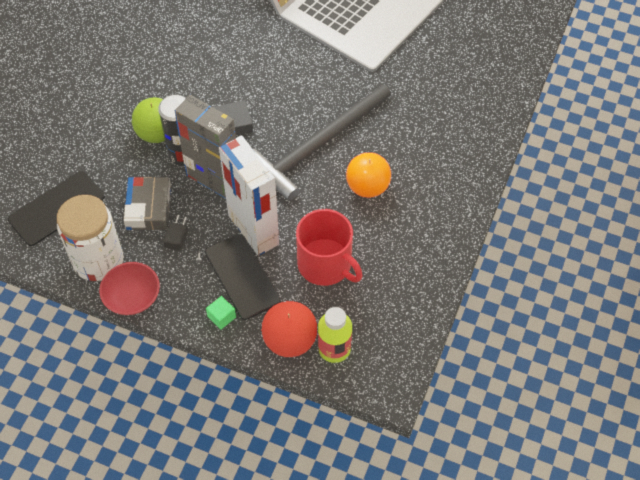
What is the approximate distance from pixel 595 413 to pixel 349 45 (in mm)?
1014

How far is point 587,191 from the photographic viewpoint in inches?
101.52

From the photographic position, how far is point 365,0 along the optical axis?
1.927 m

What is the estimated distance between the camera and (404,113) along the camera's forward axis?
5.913 ft

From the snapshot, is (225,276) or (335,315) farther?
(225,276)

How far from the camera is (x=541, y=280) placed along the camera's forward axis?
244.5 cm

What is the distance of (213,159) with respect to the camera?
5.332 feet

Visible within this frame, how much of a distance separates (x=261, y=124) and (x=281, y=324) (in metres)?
0.439

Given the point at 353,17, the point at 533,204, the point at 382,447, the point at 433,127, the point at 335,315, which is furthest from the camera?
the point at 533,204

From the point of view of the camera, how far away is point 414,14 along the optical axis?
190.9 cm

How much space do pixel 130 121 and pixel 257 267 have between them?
38.1cm

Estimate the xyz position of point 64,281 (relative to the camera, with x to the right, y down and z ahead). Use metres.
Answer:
(-0.408, 0.066, 1.625)

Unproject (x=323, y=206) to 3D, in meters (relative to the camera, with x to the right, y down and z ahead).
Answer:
(0.006, -0.056, 1.700)

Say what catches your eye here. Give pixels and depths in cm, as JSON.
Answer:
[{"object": "jar", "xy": [89, 237], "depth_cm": 151.7}, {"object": "mug", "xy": [326, 240], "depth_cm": 166.1}]

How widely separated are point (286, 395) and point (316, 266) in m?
0.784

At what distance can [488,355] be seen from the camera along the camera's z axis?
234.2cm

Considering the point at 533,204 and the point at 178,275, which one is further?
the point at 533,204

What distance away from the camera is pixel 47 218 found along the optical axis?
1.677 metres
